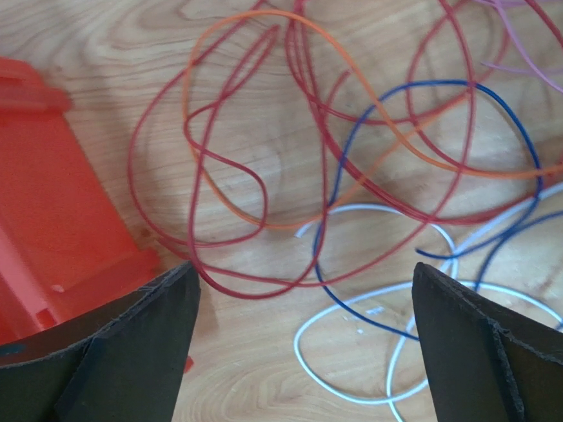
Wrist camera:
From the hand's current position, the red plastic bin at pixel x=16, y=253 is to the left.
